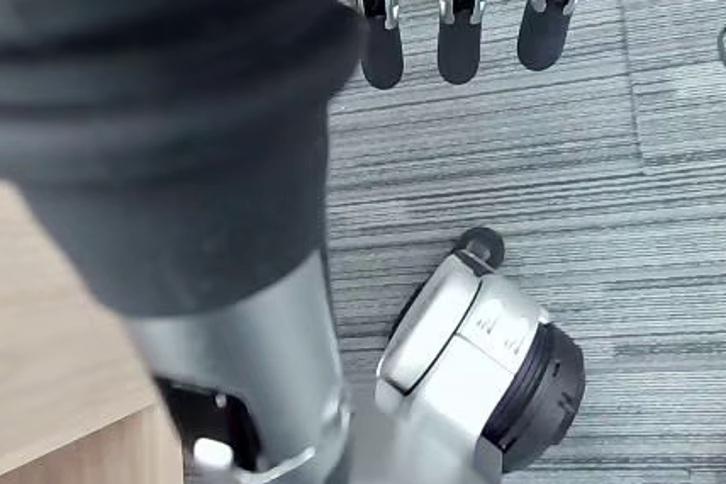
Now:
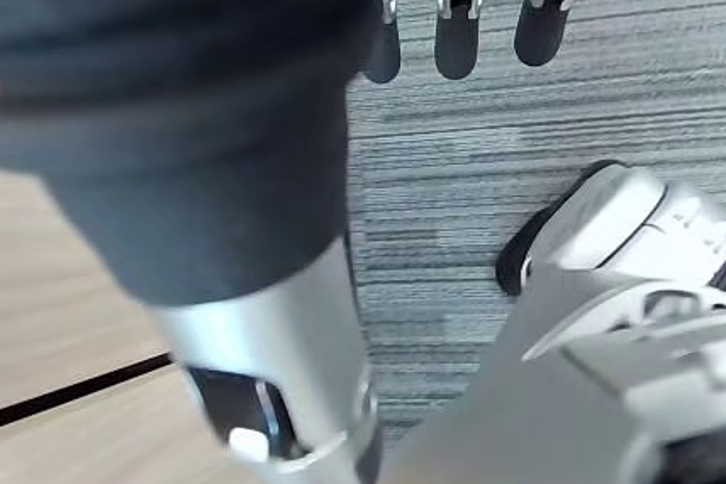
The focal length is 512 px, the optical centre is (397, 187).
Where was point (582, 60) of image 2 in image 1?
[459, 135]
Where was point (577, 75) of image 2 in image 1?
[456, 150]
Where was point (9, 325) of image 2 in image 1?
out of view
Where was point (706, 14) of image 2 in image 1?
[570, 90]
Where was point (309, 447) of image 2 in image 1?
on the gripper
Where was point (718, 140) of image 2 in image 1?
[584, 209]
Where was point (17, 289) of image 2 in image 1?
out of view
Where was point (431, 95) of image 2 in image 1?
hidden
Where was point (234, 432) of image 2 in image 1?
on the gripper
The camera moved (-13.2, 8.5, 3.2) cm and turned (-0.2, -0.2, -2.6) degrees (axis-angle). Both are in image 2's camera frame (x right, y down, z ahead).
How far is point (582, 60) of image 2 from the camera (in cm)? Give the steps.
Same point in image 1: (459, 135)
Lens distortion: small
Without the rotation = (459, 135) rotated by (0.2, 0.2, 2.6) degrees = (463, 136)
Shift in x = 463 - 582 = -119 px
Pixels from centre = 463 - 397 = 66 px
Depth = (focal length · move right - pixels from centre · move ahead) / shift = (512 · (-13.2) - 66 · 3.2) / (-119) = (-6758.4 - 211.2) / (-119) = -6969.6 / (-119) = 58.6 cm
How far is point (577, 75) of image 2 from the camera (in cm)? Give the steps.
Same point in image 1: (456, 150)
Lens distortion: small
Without the rotation = (456, 150) rotated by (0.2, 0.2, 2.6) degrees = (459, 151)
Shift in x = 459 - 577 = -118 px
Pixels from centre = 459 - 397 = 62 px
Depth = (focal length · move right - pixels from centre · move ahead) / shift = (512 · (-13.2) - 62 · 3.2) / (-118) = (-6758.4 - 198.4) / (-118) = -6956.8 / (-118) = 59.0 cm
